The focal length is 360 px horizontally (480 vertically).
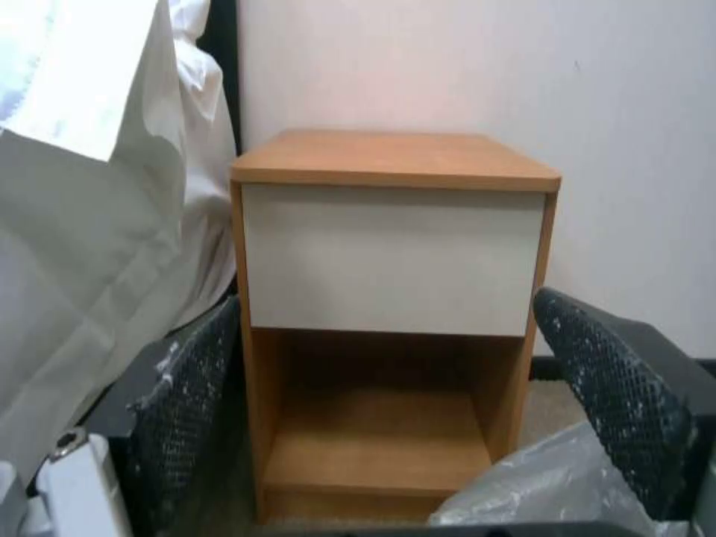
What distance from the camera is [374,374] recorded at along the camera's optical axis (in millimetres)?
770

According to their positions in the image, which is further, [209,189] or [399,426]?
[399,426]

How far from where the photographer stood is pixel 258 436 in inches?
22.12

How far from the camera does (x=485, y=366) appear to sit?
0.648 metres

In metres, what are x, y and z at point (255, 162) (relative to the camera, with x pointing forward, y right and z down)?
(0.456, -0.130, -0.104)

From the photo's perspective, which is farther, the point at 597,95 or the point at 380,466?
the point at 597,95

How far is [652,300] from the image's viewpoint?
2.801 ft

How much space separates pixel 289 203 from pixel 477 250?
9.54 inches

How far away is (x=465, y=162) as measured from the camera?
498 millimetres

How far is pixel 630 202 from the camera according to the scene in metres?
0.781

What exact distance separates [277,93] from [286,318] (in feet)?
1.263

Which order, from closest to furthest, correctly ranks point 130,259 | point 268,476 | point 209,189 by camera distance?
point 130,259 → point 209,189 → point 268,476

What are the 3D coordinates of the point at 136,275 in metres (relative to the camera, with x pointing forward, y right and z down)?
(0.307, -0.189, 0.002)

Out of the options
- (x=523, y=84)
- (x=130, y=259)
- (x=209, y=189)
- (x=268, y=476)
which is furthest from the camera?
(x=523, y=84)

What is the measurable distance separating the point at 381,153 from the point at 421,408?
377mm

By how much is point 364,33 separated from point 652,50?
556mm

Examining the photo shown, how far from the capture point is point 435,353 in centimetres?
82.7

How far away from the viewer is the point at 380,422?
0.670m

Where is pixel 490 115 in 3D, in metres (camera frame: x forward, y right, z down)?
(0.726, 0.264, -0.237)

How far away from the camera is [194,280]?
46.7cm

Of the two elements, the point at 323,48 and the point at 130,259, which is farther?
the point at 323,48

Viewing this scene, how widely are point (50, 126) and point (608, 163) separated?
0.901 meters

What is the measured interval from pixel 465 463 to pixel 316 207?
1.334 feet
